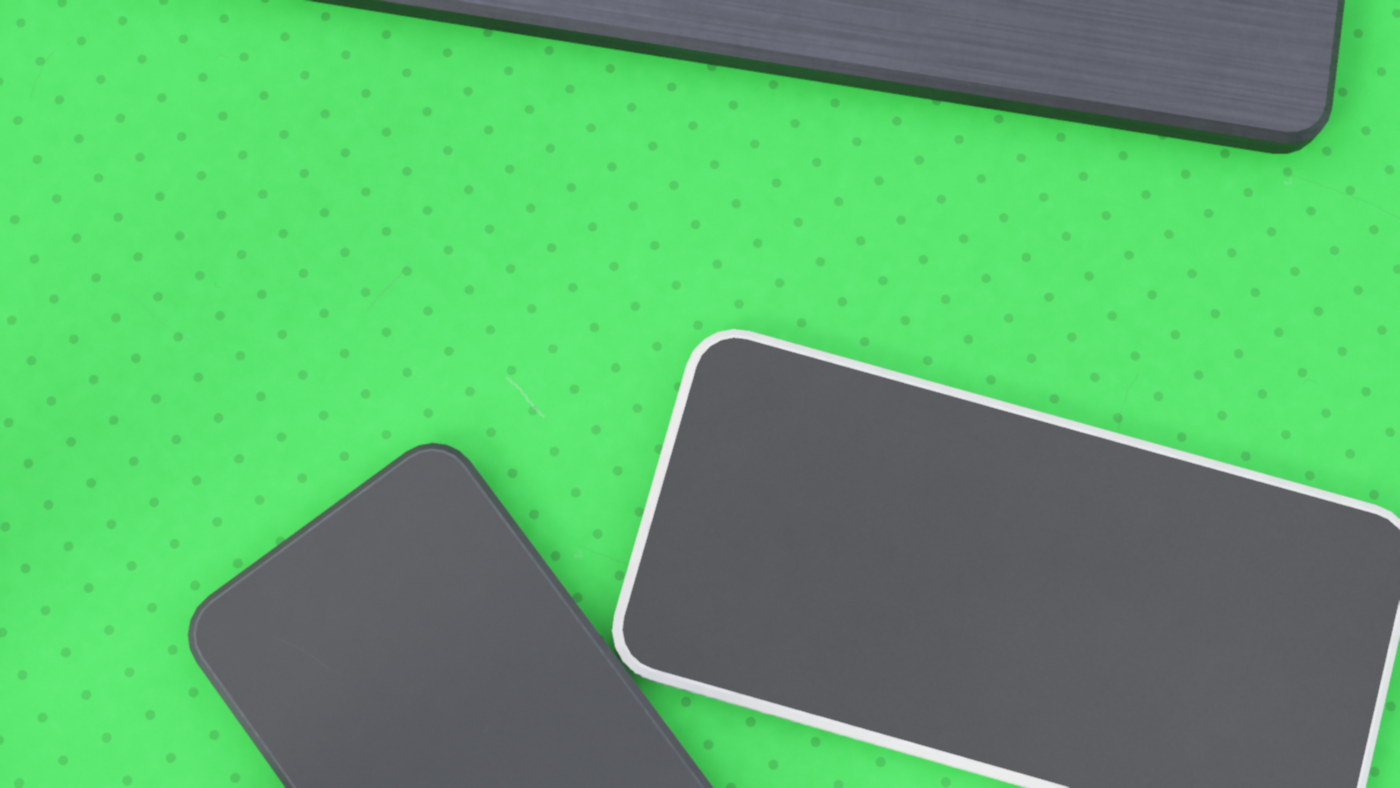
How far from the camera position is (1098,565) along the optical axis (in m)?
0.472

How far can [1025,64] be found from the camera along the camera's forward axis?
0.488m

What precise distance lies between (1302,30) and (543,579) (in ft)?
0.649

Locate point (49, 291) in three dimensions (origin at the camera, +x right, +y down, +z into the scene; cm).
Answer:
(-13.8, -2.2, 48.9)

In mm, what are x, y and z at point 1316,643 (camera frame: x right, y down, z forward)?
(126, 51, 469)

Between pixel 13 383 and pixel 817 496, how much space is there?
0.171 meters

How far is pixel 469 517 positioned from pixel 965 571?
0.102 meters

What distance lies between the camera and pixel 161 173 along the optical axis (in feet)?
1.622

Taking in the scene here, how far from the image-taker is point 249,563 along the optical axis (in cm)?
47.9

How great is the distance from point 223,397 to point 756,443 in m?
0.113

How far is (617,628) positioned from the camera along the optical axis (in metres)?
0.470

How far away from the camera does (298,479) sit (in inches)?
19.00

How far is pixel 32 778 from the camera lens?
47.1 centimetres

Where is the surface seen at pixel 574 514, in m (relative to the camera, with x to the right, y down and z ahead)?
(-0.026, 0.025, 0.482)

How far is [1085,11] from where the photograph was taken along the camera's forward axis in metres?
0.490

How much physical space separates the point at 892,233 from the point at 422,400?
0.106 meters

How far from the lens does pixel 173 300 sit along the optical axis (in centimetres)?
48.9
